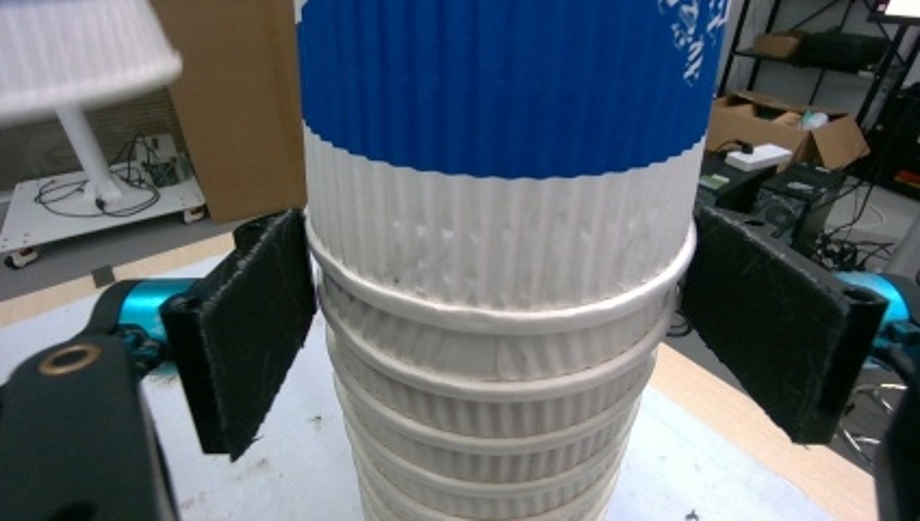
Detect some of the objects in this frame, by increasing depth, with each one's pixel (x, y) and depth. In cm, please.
black electronic device: [797, 200]; 142.1 cm
black electronic device: [721, 185]; 144.4 cm
brown cardboard panel: [235, 96]; 165.6 cm
brown cardboard panel: [840, 142]; 210.4 cm
cardboard box: [754, 118]; 222.6 cm
black metal shelf: [892, 66]; 232.2 cm
brown cardboard panel: [725, 126]; 232.4 cm
cardboard box: [777, 44]; 265.5 cm

